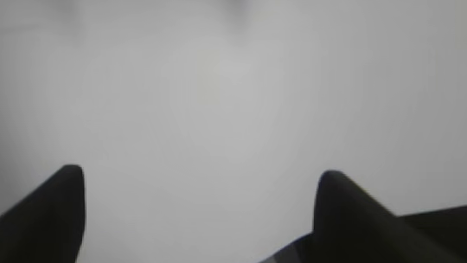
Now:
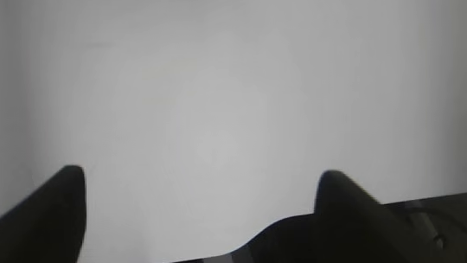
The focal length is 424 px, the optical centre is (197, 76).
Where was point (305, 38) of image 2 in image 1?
[332, 9]
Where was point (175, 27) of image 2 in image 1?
[126, 8]
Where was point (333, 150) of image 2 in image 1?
[369, 159]
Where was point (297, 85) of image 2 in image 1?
[318, 78]
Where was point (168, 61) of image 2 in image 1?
[120, 61]
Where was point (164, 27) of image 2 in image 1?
[107, 9]
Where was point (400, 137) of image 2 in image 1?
[464, 135]
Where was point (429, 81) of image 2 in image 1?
out of view
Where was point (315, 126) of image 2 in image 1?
[344, 131]
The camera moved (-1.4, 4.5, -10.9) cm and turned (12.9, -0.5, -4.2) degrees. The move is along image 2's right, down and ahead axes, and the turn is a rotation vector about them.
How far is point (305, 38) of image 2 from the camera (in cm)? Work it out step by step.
Match in image 1: (332, 9)
Lens distortion: small
Corrected for the turn = (332, 9) rotated by (-12.9, 0.5, 4.2) degrees = (336, 115)
Parallax in y = 115 − 38 = 77 px
Pixels from centre = 115 − 76 = 39 px
Depth = (focal length × move down − pixels from centre × move ahead) / parallax = (424 × 4.5 − 39 × (-10.9)) / 77 = (1908 − (-425.1)) / 77 = 2333.1 / 77 = 30.3 cm
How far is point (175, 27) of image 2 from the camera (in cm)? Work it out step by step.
Match in image 1: (126, 8)
Lens distortion: small
Corrected for the turn = (126, 8) rotated by (-12.9, 0.5, 4.2) degrees = (132, 99)
Parallax in y = 99 − 27 = 72 px
Pixels from centre = 99 − 76 = 23 px
Depth = (focal length × move down − pixels from centre × move ahead) / parallax = (424 × 4.5 − 23 × (-10.9)) / 72 = (1908 − (-250.7)) / 72 = 2158.7 / 72 = 30.0 cm
